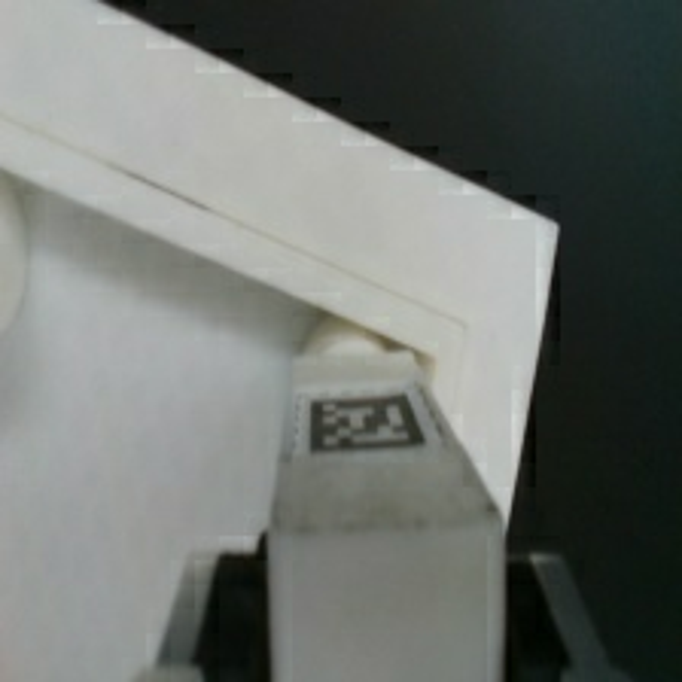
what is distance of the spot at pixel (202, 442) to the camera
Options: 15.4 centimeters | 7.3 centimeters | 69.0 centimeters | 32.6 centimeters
15.4 centimeters
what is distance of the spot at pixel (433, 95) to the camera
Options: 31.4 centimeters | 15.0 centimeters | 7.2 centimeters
15.0 centimeters
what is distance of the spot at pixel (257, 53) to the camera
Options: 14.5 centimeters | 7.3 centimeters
14.5 centimeters
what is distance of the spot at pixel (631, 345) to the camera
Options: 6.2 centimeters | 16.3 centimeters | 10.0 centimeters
16.3 centimeters
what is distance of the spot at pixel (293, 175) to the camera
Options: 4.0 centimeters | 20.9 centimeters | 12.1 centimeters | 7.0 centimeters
12.1 centimeters
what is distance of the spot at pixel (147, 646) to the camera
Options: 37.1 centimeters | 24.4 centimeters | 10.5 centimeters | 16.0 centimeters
16.0 centimeters
